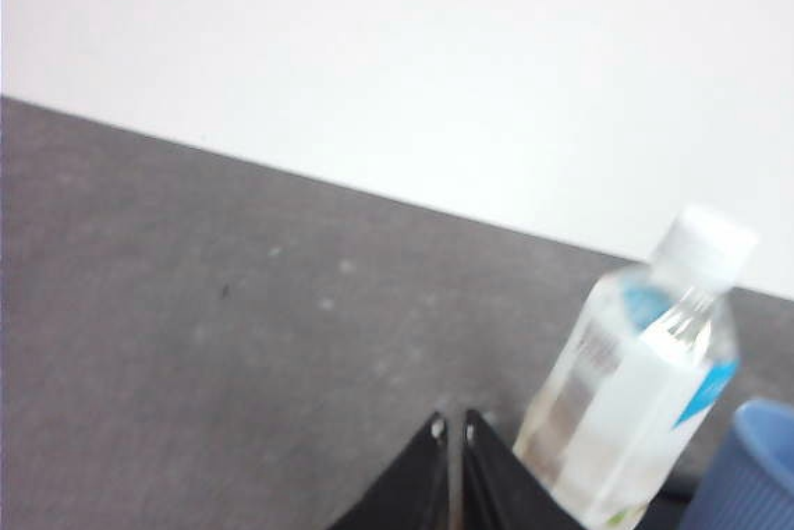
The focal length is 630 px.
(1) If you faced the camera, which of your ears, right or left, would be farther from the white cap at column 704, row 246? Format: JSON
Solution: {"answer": "right"}
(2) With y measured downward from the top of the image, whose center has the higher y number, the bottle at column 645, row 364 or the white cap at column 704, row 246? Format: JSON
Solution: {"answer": "the bottle"}
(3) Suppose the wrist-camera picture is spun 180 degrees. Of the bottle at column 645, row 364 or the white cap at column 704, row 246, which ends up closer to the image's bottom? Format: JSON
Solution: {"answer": "the white cap"}
